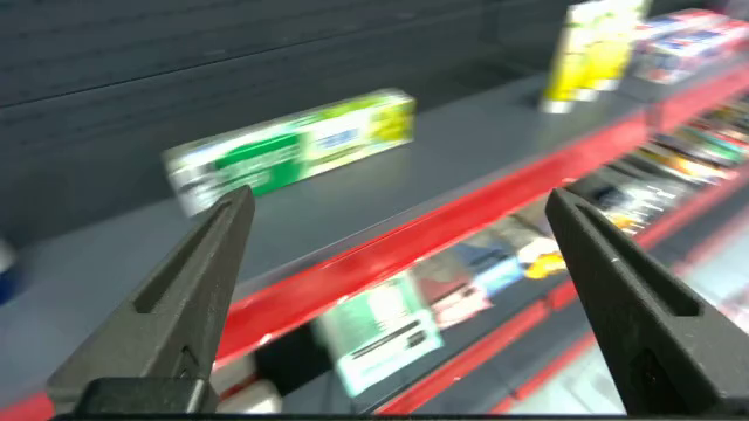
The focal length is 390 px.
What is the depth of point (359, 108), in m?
0.37
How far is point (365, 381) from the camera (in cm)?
62.6
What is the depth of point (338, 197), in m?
0.36
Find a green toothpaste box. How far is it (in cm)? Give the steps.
Location: (293, 146)
Opposite edges: (284, 116), (302, 179)
Size in the image = sqrt((302 - 284)^2 + (179 - 116)^2) = 66 px
Actual size ≈ 6.1 cm
Depth = focal length * actual size / size in the image = 390 * 6.1 / 66 = 36.0 cm
